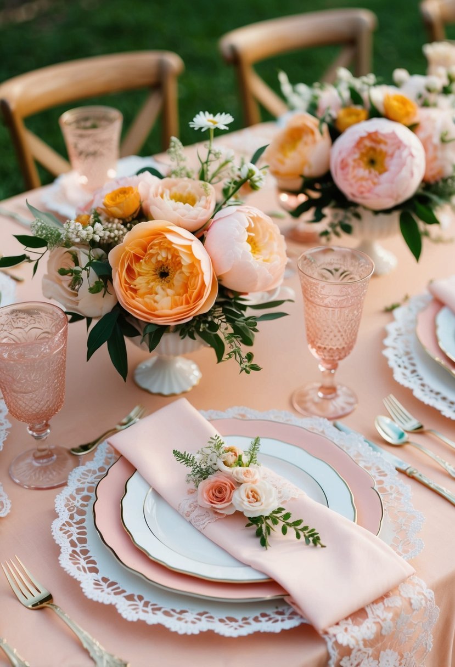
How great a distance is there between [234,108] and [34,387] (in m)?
4.01

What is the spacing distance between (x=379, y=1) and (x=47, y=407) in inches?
234

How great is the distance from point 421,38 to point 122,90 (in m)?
3.93

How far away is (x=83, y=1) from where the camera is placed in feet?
19.7

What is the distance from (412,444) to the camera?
1.09m

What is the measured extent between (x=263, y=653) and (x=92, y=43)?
5.25 m

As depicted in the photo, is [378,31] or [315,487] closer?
[315,487]

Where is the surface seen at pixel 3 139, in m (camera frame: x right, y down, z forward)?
(-1.36, -1.18, 4.43)

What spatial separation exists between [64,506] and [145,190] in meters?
0.48

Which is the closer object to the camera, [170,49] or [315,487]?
[315,487]

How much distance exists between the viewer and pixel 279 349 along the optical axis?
132cm

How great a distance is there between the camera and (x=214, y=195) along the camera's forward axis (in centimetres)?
110

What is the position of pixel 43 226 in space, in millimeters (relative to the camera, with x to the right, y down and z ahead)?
(-268, -156, 1060)

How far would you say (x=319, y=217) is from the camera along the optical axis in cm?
146

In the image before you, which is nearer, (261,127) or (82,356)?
(82,356)

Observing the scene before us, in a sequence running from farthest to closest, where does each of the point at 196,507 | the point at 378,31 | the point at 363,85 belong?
the point at 378,31, the point at 363,85, the point at 196,507

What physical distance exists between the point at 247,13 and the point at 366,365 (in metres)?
5.03

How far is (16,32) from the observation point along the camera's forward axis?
5.44 metres

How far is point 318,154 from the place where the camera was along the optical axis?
1414mm

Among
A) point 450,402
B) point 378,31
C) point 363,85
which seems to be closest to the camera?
point 450,402

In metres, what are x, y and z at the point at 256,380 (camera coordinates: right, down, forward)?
(0.05, 0.08, 1.24)

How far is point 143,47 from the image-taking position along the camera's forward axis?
17.3ft

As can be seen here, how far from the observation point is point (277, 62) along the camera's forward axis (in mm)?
5121
